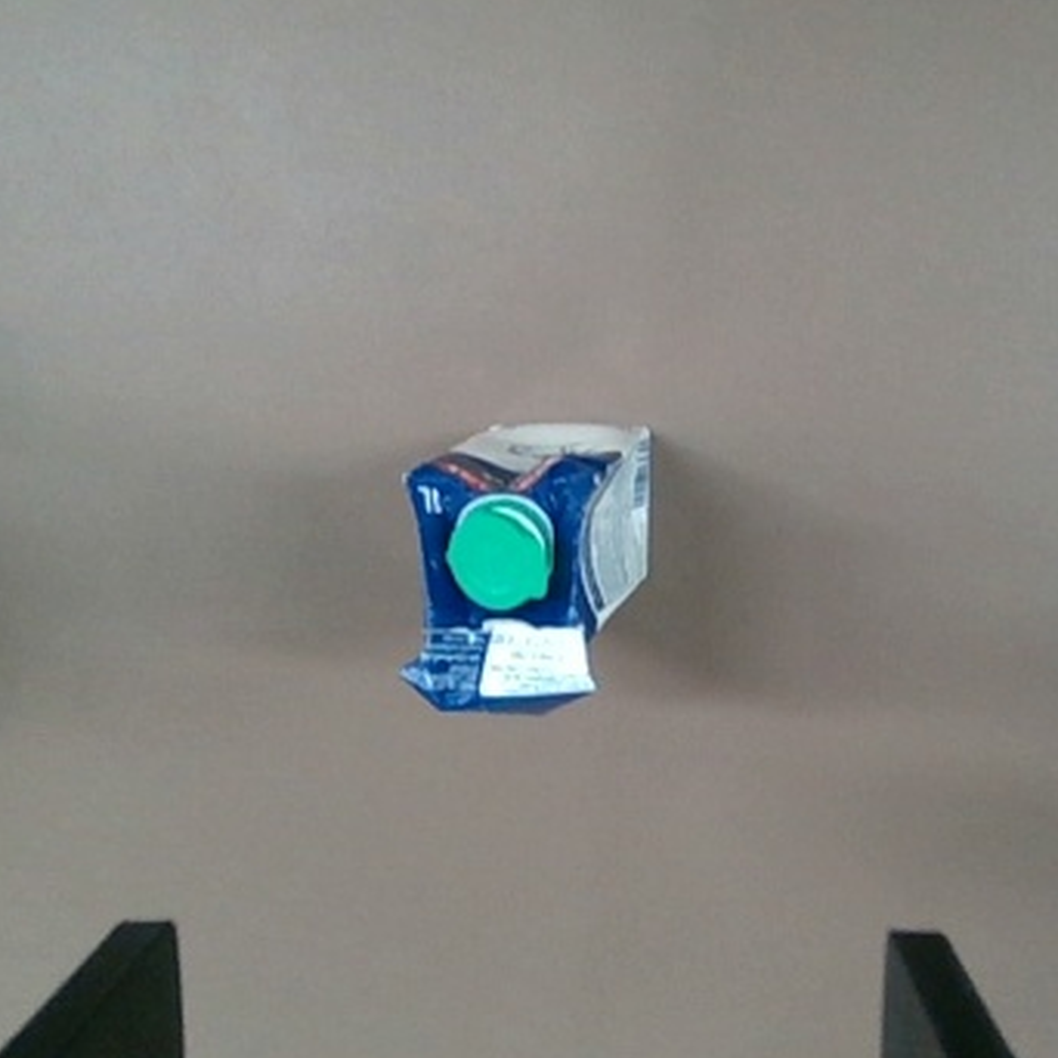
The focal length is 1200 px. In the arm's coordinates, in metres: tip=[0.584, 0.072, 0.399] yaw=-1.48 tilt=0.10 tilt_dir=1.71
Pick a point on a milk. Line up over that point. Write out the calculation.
Milk: at (524, 573)
Spot straight below the gripper: (673, 549)
Offset right in the image ≈ -0.037 m
Offset up in the image ≈ 0.019 m
Image right, in the arm's axes = (cos(yaw), sin(yaw)) = (cos(-1.48), sin(-1.48)) = (0.091, -0.996)
Image up, in the arm's axes = (-sin(yaw), cos(yaw)) = (0.996, 0.091)
Move = offset right · image right + offset up · image up = -0.037 · (0.091, -0.996) + 0.019 · (0.996, 0.091) = (0.016, 0.039) m
Target = tip + move = (0.584, 0.072) + (0.016, 0.039) = (0.600, 0.111) m
Length of the move = √(0.016² + 0.039²) = 0.042 m
Lined up before the move (within 0.02 m)? 0.042 ≥ 0.02, so no
